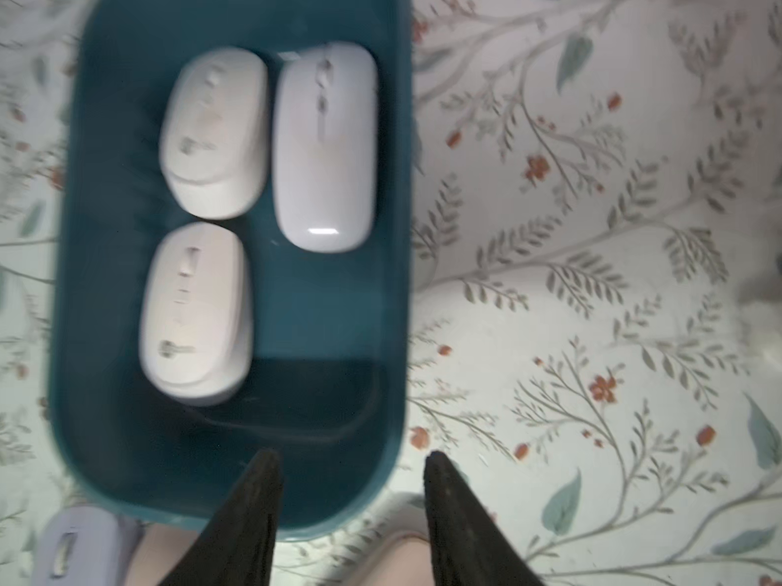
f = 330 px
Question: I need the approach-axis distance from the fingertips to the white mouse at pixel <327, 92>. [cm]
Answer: 13.8 cm

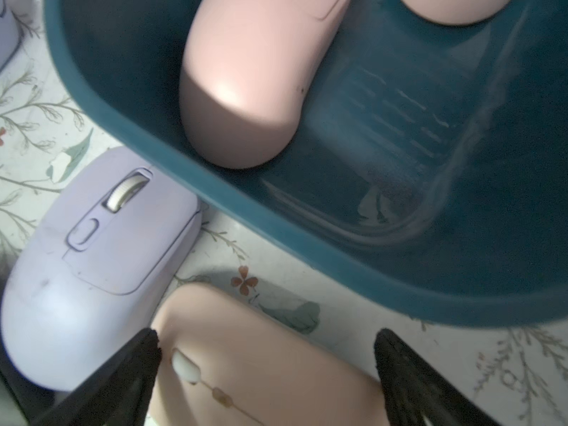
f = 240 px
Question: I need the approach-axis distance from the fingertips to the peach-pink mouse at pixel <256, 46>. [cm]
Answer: 4.8 cm

